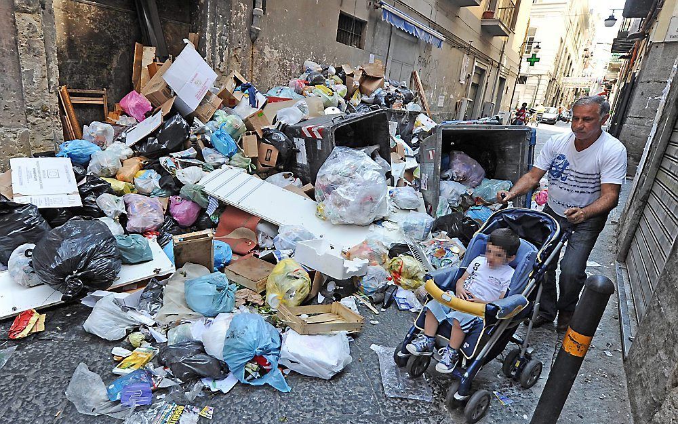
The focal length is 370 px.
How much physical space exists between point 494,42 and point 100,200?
19.6 metres

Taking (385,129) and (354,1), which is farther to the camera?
(354,1)

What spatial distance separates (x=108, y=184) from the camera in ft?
12.0

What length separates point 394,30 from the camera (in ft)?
34.3

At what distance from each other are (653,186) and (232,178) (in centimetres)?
452

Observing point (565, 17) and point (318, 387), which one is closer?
point (318, 387)

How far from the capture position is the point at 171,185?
3934mm

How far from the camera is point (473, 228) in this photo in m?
4.02

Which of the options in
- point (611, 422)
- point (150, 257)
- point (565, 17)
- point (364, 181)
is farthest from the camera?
point (565, 17)

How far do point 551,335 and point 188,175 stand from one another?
12.1ft

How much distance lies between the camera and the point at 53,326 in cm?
240

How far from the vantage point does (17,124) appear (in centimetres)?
387

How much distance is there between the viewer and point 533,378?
2264 millimetres

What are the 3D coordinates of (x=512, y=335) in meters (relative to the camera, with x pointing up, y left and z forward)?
(-0.75, -1.05, 2.21)

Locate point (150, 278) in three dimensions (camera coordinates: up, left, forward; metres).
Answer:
(-0.52, 1.46, 2.84)

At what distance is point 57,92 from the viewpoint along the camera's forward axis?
13.6 ft

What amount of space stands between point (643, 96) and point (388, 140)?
8758mm

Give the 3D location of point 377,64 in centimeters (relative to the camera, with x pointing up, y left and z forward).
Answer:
(332, -86, 823)

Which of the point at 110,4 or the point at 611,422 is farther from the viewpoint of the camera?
the point at 110,4

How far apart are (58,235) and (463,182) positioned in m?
4.03

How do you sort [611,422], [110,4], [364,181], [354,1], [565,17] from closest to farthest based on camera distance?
1. [611,422]
2. [364,181]
3. [110,4]
4. [354,1]
5. [565,17]

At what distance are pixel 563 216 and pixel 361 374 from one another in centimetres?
177

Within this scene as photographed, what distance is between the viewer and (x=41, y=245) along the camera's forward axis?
2.47 m
